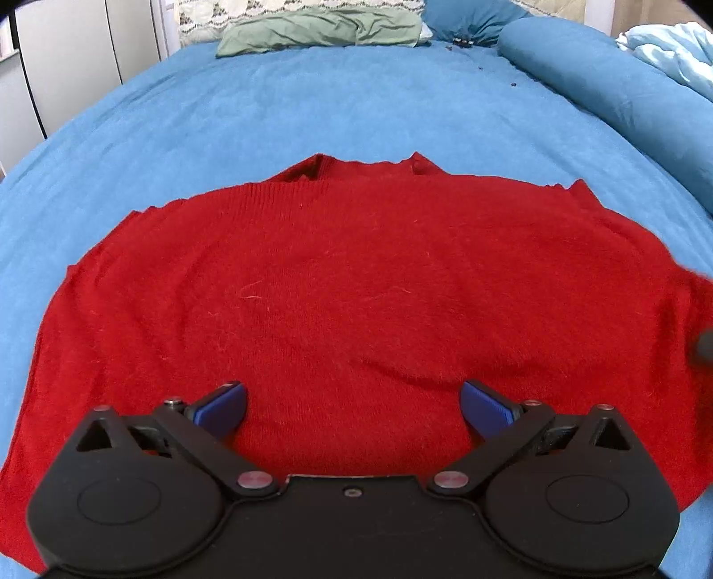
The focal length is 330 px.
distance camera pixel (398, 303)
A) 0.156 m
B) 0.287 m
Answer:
A
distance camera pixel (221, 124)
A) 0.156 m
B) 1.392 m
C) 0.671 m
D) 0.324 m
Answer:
D
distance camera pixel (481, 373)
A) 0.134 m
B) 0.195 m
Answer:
A
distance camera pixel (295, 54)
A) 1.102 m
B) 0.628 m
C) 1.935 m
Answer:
B
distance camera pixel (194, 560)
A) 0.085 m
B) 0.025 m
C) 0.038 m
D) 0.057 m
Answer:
C
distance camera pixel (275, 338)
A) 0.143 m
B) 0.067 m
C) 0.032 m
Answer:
A
